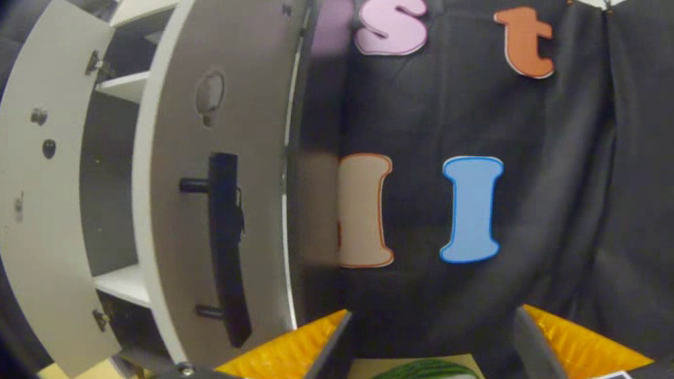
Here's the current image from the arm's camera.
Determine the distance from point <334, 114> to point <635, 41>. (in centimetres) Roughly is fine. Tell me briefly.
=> Around 91 cm.
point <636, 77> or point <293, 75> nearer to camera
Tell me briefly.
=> Point <293, 75>, I think.
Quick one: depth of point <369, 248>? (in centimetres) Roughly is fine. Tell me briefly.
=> Roughly 74 cm from the viewpoint.
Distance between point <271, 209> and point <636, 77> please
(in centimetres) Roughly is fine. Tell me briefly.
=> Close to 98 cm.
